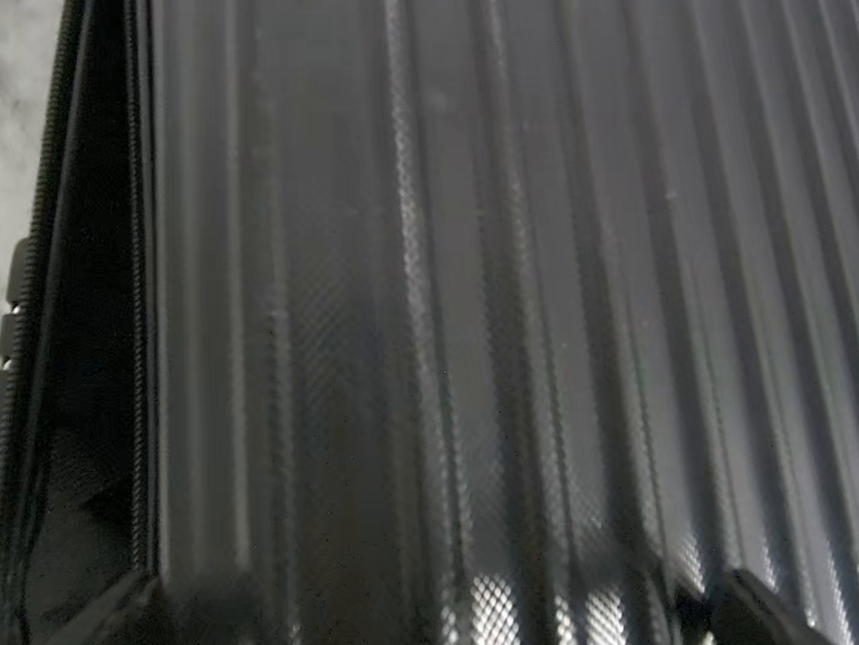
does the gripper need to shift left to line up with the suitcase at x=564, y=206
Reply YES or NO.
NO
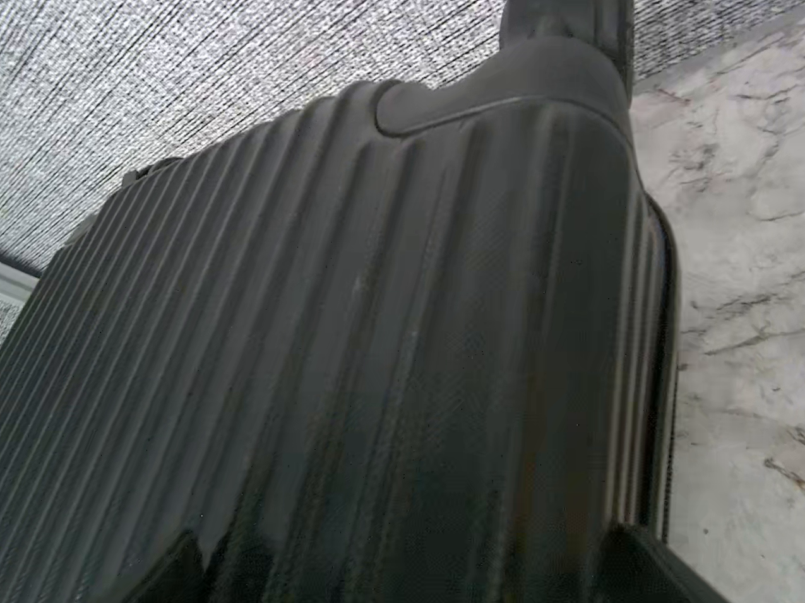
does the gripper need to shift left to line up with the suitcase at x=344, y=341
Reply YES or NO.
YES
